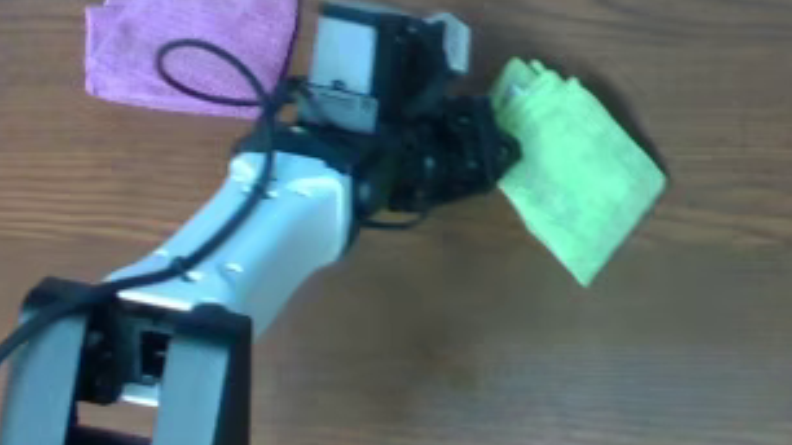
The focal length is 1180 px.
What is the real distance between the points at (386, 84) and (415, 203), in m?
0.128
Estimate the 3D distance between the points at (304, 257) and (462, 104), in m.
0.223
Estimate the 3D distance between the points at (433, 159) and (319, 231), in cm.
17.4
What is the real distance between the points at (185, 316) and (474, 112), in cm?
35.8
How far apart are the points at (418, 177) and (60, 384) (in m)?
0.349
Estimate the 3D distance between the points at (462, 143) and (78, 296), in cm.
36.7
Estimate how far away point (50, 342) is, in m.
0.488
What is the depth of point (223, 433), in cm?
50.2
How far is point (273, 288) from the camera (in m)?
0.598
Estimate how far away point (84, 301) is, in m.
0.496
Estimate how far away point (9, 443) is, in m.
0.491
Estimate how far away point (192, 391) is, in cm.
48.5
